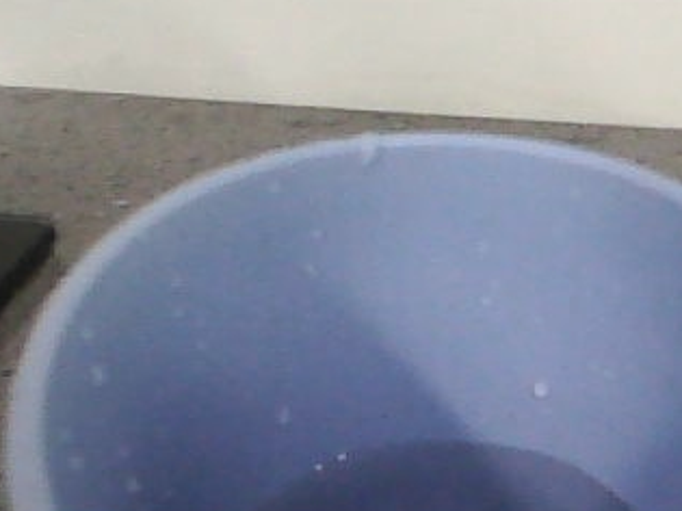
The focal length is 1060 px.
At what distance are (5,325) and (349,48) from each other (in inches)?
6.24

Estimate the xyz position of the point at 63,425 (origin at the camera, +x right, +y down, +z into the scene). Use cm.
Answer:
(-2.3, 1.4, 9.1)

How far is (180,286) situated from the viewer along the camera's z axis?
0.109 m

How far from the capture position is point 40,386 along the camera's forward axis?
0.088m

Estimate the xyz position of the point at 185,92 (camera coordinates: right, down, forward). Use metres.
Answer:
(-0.057, -0.060, 0.404)

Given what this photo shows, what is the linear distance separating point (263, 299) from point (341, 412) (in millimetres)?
21

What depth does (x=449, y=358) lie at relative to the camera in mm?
127

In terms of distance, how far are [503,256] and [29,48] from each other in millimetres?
324

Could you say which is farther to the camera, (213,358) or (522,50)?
(522,50)

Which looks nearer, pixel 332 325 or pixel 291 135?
pixel 332 325

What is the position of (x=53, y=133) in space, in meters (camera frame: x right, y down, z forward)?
(-0.098, -0.042, 0.379)

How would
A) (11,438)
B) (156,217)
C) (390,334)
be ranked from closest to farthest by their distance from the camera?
1. (11,438)
2. (156,217)
3. (390,334)

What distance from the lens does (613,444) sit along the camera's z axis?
0.121m

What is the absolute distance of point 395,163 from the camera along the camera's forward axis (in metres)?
0.116

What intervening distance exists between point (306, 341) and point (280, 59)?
10.96 inches

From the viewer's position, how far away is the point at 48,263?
0.313 m

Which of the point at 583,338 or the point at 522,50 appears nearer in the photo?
the point at 583,338

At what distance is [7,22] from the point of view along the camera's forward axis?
0.402m

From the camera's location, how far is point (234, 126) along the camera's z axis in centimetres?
37.9

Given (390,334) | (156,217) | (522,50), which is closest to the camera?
(156,217)

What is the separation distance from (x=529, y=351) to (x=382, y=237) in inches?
0.88

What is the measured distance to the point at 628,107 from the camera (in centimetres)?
37.2

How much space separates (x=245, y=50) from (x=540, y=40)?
0.344 feet
